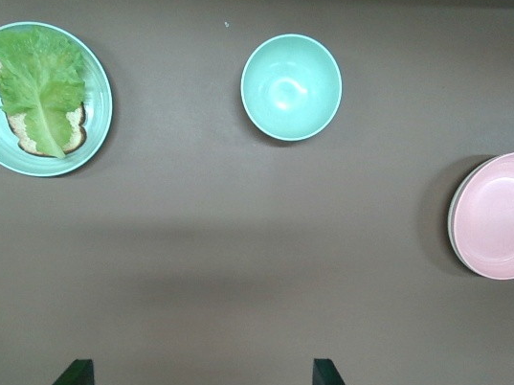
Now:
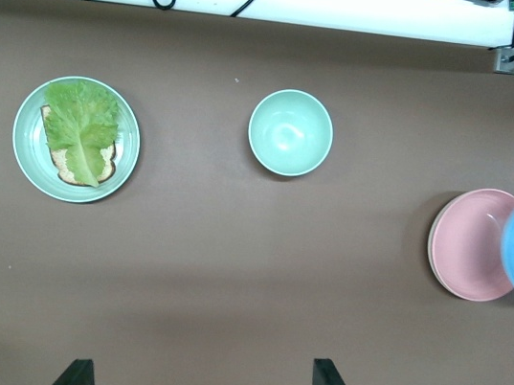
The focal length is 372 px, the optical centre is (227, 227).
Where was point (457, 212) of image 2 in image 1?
[483, 179]
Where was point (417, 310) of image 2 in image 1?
[433, 290]
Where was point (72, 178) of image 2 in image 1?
[34, 148]
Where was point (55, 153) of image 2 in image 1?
[12, 119]
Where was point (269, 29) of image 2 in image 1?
out of view
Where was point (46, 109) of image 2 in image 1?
out of view
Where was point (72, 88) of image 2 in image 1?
[26, 37]
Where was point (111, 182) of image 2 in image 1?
[82, 152]
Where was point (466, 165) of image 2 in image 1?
[498, 123]
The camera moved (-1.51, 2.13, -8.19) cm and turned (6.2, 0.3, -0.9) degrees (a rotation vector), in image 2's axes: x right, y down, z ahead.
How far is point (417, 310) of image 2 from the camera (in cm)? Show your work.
Match in image 1: (433, 290)
Lens distortion: small
Corrected for the turn = (433, 290) rotated by (-6.2, -0.3, 0.9) degrees = (434, 335)
Parallax in y = 335 - 310 = 25 px
Pixels from centre = 335 - 227 = 108 px
Depth = (focal length * move down - pixels from centre * move ahead) / parallax = (372 * 2.13 - 108 * (-8.19)) / 25 = (792.36 - (-884.52)) / 25 = 1676.88 / 25 = 67.1 cm
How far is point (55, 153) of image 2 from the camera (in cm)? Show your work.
Match in image 1: (12, 119)
Lens distortion: small
Corrected for the turn = (12, 119) rotated by (-6.2, -0.3, 0.9) degrees = (16, 158)
Parallax in x = 16 - 55 = -39 px
Pixels from centre = 16 - 227 = -211 px
Depth = (focal length * move right - pixels from centre * move ahead) / parallax = (372 * (-1.51) - (-211) * (-8.19)) / (-39) = (-561.72 - 1728.09) / (-39) = -2289.81 / (-39) = 58.7 cm
